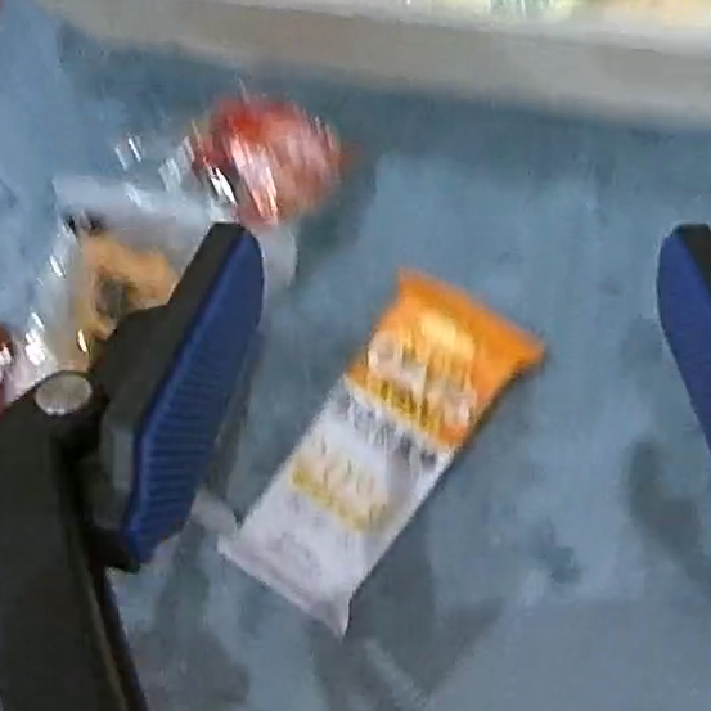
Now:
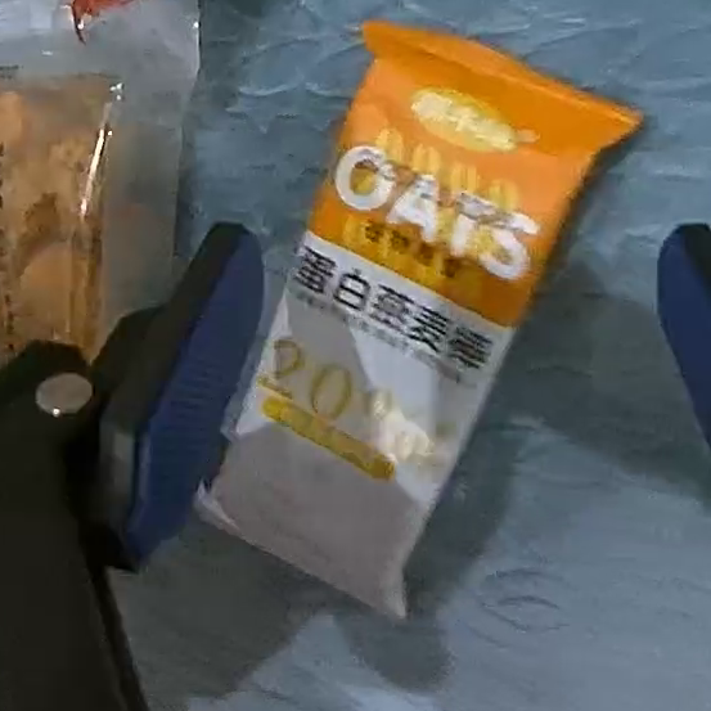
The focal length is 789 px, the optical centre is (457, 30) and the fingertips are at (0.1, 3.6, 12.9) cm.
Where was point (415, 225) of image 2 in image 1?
[409, 386]
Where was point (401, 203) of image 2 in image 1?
[404, 372]
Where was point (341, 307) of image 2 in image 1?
[356, 427]
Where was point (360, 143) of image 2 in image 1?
[386, 334]
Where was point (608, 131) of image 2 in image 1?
[527, 352]
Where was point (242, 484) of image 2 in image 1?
[262, 527]
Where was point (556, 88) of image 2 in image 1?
[502, 324]
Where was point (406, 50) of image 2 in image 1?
[421, 288]
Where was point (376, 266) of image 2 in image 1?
[382, 406]
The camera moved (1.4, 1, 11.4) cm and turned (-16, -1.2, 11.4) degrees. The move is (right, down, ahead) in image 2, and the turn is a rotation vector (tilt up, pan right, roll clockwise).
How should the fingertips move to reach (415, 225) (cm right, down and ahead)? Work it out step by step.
Same point in image 1: (409, 386)
Lens distortion: too large to triangulate
Estimated depth ≈ 13.5 cm
Right of the camera = (x − centre x) × depth ÷ focal length = (415 − 457) × 13.5 ÷ 789 = -0.7 cm
Down from the camera = (y − centre y) × depth ÷ focal length = (225 − 30) × 13.5 ÷ 789 = 3.3 cm
From the fingertips = (right, down, depth) − fingertips = (-0.7, 3.3, 13.5) − (0.1, 3.6, 12.9) = (-0.8, -0.3, 0.6) cm
If I closed now, would that point be between the fingertips? maybe
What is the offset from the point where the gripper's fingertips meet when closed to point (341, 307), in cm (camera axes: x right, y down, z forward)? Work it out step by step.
Same point in image 1: (356, 427)
Lens distortion: too large to triangulate
Estimated depth ≈ 13.7 cm
Right of the camera ≈ -2.1 cm
Down from the camera ≈ 5.1 cm
From the fingertips = (right, down, depth) − fingertips = (-2.1, 5.1, 13.7) − (0.1, 3.6, 12.9) = (-2.2, 1.5, 0.8) cm
If I closed now, would that point be between the fingertips? maybe
